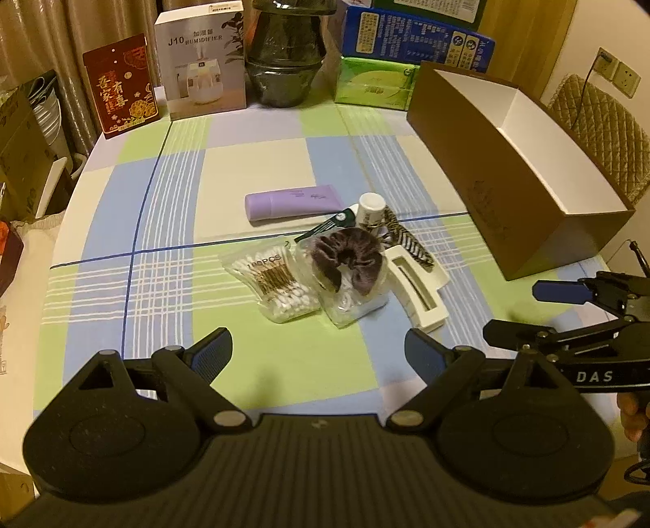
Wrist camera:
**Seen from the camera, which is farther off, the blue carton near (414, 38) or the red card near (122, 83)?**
Looks like the blue carton.

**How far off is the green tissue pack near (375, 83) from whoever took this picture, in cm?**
About 45.2 cm.

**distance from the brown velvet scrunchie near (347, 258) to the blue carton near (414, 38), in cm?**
Roughly 41.6 cm.

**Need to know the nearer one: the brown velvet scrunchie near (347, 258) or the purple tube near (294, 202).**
That's the brown velvet scrunchie.

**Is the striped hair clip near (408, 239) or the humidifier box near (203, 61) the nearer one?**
I'd say the striped hair clip.

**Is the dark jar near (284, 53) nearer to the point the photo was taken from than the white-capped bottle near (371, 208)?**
no

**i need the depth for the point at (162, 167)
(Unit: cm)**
Roughly 36.4 cm.

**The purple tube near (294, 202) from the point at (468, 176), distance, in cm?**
My estimate is 22.7 cm.

